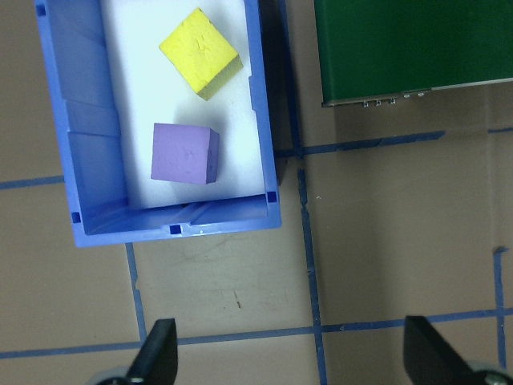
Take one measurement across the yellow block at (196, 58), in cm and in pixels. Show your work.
Actual size ≈ 5.8 cm
Edges: (180, 72), (223, 36)
Size in the image = √((223 − 180)² + (72 − 36)²) = 56 px
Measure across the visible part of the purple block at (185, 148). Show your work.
Actual size ≈ 6.2 cm
Edges: (183, 183), (187, 125)
Size in the image = √((187 − 183)² + (183 − 125)²) = 58 px
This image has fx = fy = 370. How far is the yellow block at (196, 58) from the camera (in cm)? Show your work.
Distance = focal length × actual size / size in the image = 370 × 5.8 / 56 = 38.3 cm
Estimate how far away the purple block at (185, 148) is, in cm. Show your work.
Distance = focal length × actual size / size in the image = 370 × 6.2 / 58 = 39.6 cm
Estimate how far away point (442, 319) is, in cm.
48.8
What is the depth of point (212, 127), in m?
0.444
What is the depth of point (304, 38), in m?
0.455
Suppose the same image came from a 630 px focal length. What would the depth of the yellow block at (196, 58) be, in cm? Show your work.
Distance = focal length × actual size / size in the image = 630 × 5.8 / 56 = 65.2 cm
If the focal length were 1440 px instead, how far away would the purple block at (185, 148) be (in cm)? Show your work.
Distance = focal length × actual size / size in the image = 1440 × 6.2 / 58 = 153.9 cm
